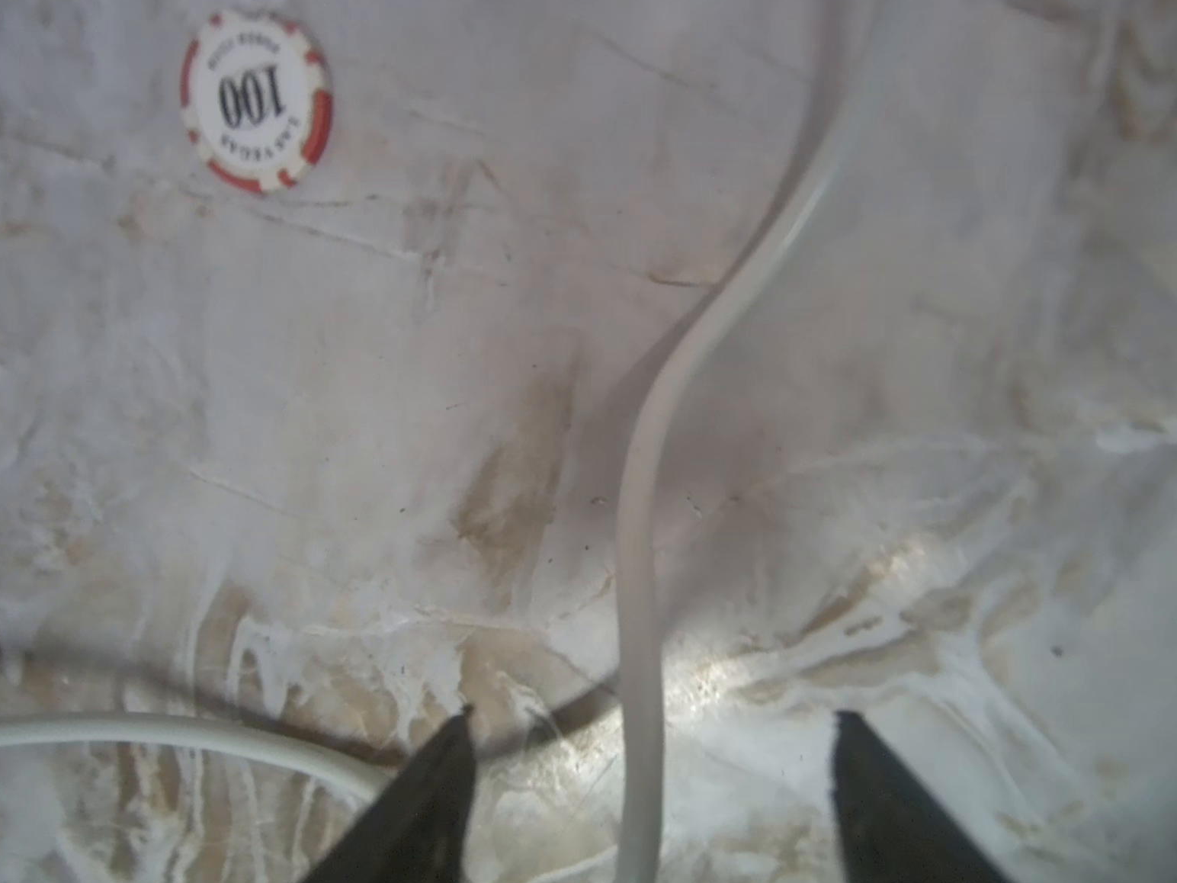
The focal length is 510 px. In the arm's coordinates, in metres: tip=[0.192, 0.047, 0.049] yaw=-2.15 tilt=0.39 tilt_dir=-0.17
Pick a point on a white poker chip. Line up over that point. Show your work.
White poker chip: pixel (256, 82)
Going straight down, the gripper lands at: (681, 642)
Error right in the image ≈ -0.108 m
Error up in the image ≈ 0.132 m
Image right, in the arm's axes = (cos(yaw), sin(yaw)) = (cos(-2.15), sin(-2.15)) = (-0.547, -0.837)
Image up, in the arm's axes = (-sin(yaw), cos(yaw)) = (0.837, -0.547)
Move = error right * image right + error up * image up = -0.108 * (-0.547, -0.837) + 0.132 * (0.837, -0.547) = (0.170, 0.018) m
Target = tip + move = (0.192, 0.047) + (0.170, 0.018) = (0.362, 0.065) m
Distance to move = sqrt(0.170^2 + 0.018^2) = 0.171 m
Already lined up (within 0.02 m)? 0.171 >= 0.02, so no
